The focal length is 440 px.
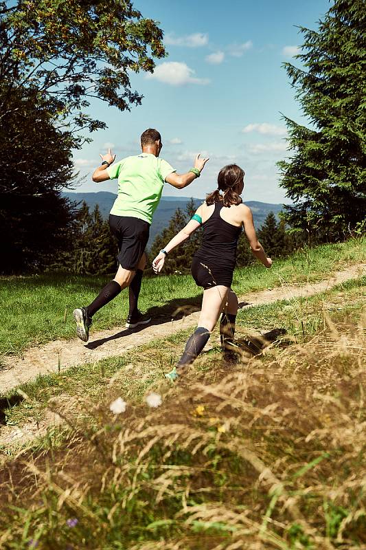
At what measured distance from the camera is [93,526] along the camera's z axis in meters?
1.89

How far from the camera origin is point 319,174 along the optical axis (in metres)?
17.9

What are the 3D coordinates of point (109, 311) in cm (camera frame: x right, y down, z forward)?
(-126, 63, 760)

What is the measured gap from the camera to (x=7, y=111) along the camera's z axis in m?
13.7

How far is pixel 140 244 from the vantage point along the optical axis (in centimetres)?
598

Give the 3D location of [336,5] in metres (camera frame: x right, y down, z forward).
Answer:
(6.05, -10.61, 17.48)

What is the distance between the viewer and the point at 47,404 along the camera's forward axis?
9.42ft

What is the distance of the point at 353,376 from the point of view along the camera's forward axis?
2.64 m

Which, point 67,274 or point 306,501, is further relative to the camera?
point 67,274

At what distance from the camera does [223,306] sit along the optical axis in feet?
13.3

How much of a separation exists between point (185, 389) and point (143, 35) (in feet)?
39.9

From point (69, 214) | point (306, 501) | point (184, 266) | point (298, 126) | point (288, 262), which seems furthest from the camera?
point (184, 266)

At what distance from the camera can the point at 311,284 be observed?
8.01 m

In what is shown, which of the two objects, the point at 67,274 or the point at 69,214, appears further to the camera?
the point at 69,214

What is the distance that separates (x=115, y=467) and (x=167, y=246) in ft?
7.59

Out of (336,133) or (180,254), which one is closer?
(336,133)

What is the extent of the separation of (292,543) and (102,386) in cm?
289

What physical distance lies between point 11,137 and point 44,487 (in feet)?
48.7

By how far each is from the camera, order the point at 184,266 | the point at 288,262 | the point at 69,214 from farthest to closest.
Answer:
the point at 184,266
the point at 69,214
the point at 288,262

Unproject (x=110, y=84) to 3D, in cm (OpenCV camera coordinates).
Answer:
(-225, -593, 1379)

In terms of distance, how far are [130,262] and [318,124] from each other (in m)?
14.9

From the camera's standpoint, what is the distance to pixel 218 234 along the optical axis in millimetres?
4086

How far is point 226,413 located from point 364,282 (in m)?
6.14
